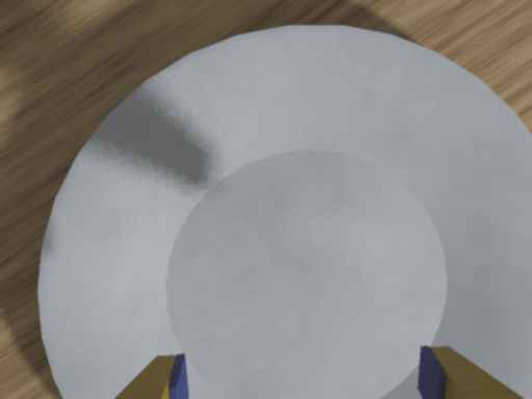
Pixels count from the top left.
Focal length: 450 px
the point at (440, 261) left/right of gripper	Right.
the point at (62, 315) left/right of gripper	Left.
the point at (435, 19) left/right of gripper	Right.
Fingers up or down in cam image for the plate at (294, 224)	Up.
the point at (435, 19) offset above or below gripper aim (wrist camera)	11.0 cm up.
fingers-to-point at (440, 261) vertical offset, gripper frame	0.9 cm up.
